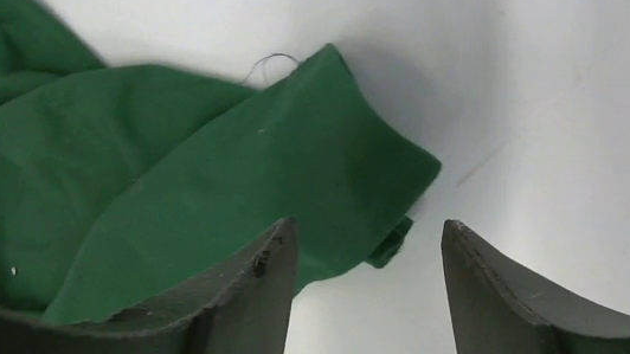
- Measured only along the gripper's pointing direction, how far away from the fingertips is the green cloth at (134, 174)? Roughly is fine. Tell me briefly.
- Still 9 cm.
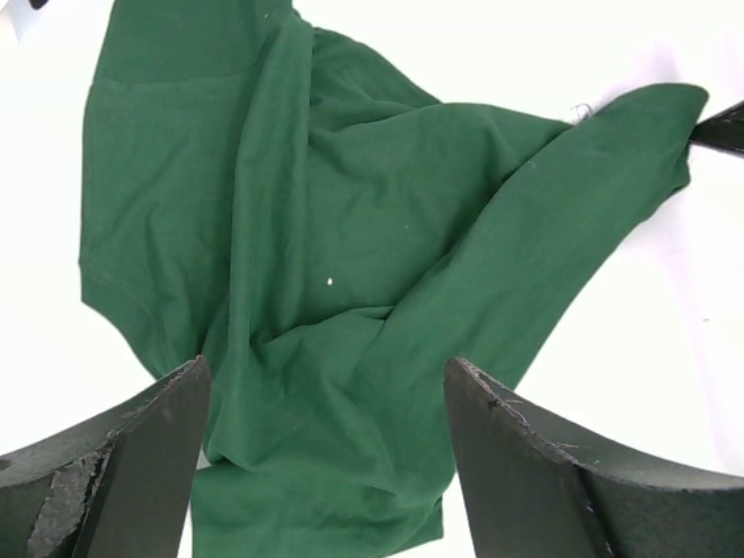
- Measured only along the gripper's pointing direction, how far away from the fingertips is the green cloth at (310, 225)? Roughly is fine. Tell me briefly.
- Still 24 cm.
